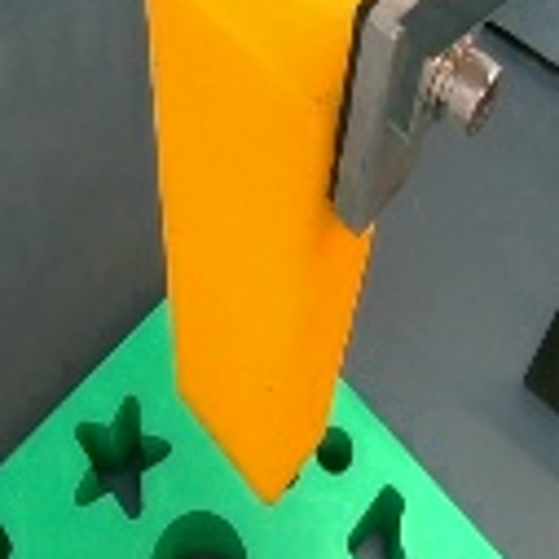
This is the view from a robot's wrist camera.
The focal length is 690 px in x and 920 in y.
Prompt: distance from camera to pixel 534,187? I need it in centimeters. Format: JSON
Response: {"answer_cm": 55.7}

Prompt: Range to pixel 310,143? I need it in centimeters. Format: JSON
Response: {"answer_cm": 12.5}

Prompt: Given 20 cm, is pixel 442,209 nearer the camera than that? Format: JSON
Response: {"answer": false}

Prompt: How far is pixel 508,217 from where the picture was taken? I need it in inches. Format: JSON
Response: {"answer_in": 21.4}

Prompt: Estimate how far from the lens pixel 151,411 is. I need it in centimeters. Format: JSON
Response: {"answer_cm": 40.3}

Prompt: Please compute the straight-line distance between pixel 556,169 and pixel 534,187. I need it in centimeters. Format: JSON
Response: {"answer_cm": 2.6}

